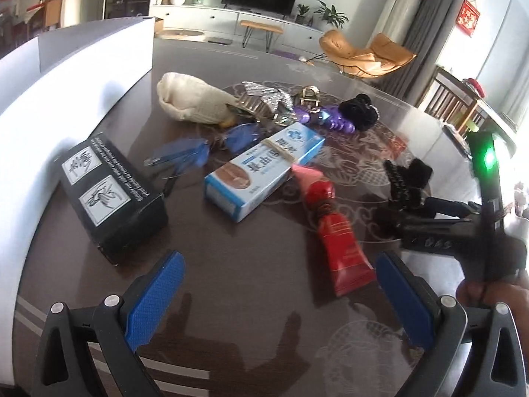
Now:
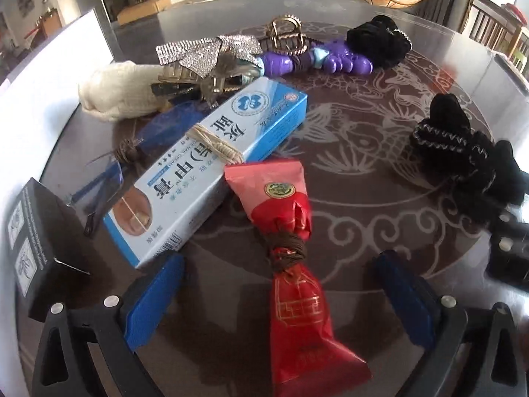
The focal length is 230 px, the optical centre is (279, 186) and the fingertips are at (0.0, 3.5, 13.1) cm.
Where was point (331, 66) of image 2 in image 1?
[330, 124]
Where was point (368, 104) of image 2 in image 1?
[350, 151]
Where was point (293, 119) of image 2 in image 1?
[316, 150]
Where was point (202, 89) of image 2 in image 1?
[258, 118]
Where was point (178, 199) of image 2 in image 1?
[266, 175]
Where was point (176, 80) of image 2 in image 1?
[241, 107]
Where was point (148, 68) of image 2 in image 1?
[219, 91]
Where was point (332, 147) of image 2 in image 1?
[332, 170]
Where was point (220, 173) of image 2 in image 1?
[288, 167]
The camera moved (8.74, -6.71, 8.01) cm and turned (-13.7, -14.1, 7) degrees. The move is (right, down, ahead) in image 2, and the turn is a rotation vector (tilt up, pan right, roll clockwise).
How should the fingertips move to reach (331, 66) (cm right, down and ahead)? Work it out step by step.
Same point in image 1: (330, 124)
Lens distortion: large, but it has little effect on this depth
Corrected for the turn = (330, 124) rotated by (13.7, 14.1, -7) degrees = (390, 39)
Disparity in x = 390 − 331 = 59 px
Pixels from centre = 390 − 279 = 111 px
Depth = (focal length × move right − pixels from centre × move ahead) ÷ disparity = (230 × 8.74 − 111 × 8.01) ÷ 59 = (2010.2 − 889.11) ÷ 59 = 1121.09 ÷ 59 = 19.0 cm
Right of the camera ≈ 4.9 cm
Down from the camera ≈ -11.2 cm
Offset = (right, down, depth) − fingertips = (4.9, -11.2, 19.0) − (0.0, 3.5, 13.1) = (4.9, -14.7, 5.9) cm
Between the fingers? no
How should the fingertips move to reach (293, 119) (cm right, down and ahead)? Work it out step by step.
Same point in image 1: (316, 150)
Lens distortion: small
Corrected for the turn = (316, 150) rotated by (13.7, 14.1, -7) degrees = (374, 76)
Disparity in x = 374 − 293 = 81 px
Pixels from centre = 374 − 279 = 95 px
Depth = (focal length × move right − pixels from centre × move ahead) ÷ disparity = (230 × 8.74 − 95 × 8.01) ÷ 81 = (2010.2 − 760.95) ÷ 81 = 1249.25 ÷ 81 = 15.4 cm
Right of the camera = (x − centre x) × depth ÷ focal length = (293 − 279) × 15.4 ÷ 230 = 0.9 cm
Down from the camera = (y − centre y) × depth ÷ focal length = (119 − 186) × 15.4 ÷ 230 = -4.5 cm
Offset = (right, down, depth) − fingertips = (0.9, -4.5, 15.4) − (0.0, 3.5, 13.1) = (0.9, -8.0, 2.3) cm
Between the fingers? no
